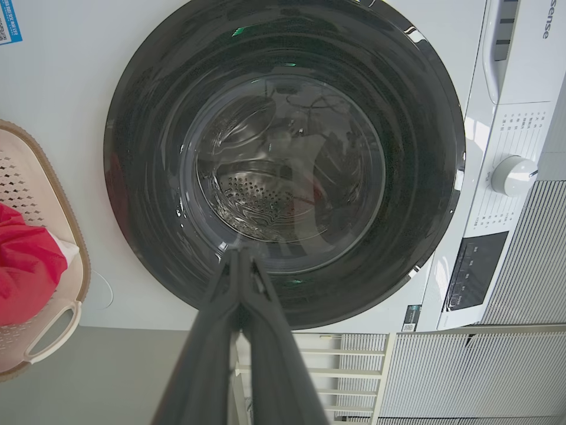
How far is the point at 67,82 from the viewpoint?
0.332 metres

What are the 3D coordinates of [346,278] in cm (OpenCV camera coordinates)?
(9.2, 9.7, 43.7)

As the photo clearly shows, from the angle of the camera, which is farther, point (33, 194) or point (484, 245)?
point (484, 245)

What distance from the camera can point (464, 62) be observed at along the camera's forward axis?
0.331 metres

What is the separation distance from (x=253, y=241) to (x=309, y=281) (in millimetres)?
106

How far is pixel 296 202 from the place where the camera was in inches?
17.34

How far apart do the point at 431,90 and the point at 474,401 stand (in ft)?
6.291

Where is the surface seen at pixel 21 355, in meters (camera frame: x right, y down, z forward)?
(-0.316, 0.175, 0.307)

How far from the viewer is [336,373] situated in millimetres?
1495

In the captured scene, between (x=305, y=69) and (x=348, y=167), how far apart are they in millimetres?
142

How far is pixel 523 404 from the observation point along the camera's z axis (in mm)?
1627

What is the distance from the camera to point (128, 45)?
315 mm

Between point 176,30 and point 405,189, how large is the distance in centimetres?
33.1

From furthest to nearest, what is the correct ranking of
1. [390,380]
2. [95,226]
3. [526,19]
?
1. [390,380]
2. [95,226]
3. [526,19]

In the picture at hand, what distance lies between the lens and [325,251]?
1.471ft

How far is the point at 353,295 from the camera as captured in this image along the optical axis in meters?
0.437

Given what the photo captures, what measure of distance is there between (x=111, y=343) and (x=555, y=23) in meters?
0.973

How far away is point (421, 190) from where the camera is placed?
0.380 m

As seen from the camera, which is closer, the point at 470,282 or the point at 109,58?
the point at 109,58

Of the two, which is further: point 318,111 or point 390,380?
point 390,380

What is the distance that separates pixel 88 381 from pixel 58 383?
0.316ft

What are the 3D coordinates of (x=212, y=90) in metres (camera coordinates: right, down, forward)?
(-0.085, -0.149, 0.339)

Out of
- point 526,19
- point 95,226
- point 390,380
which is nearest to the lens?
point 526,19
